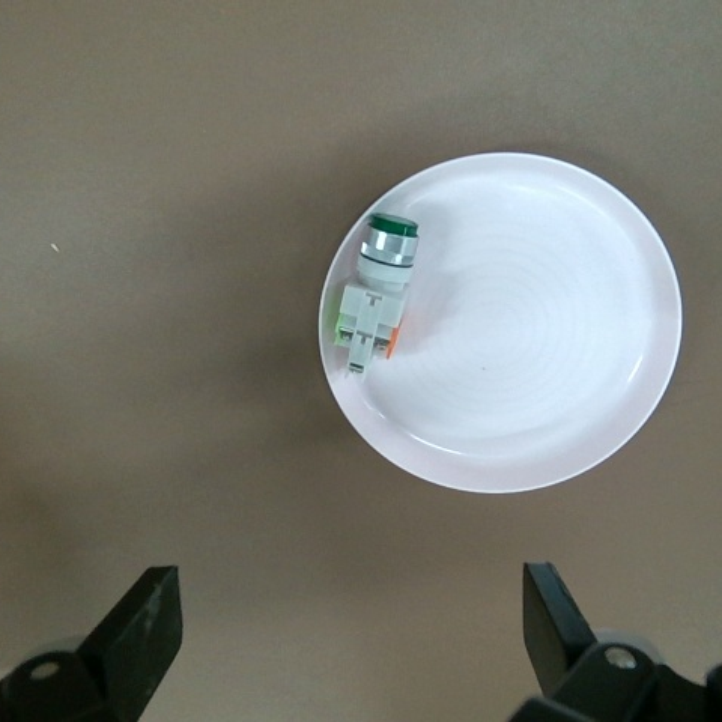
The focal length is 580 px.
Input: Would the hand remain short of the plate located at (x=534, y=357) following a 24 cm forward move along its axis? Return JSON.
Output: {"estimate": false}
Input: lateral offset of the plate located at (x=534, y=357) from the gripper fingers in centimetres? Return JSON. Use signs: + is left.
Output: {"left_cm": -9.1}
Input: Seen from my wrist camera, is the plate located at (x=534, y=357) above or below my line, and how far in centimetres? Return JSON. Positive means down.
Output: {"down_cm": -4.5}
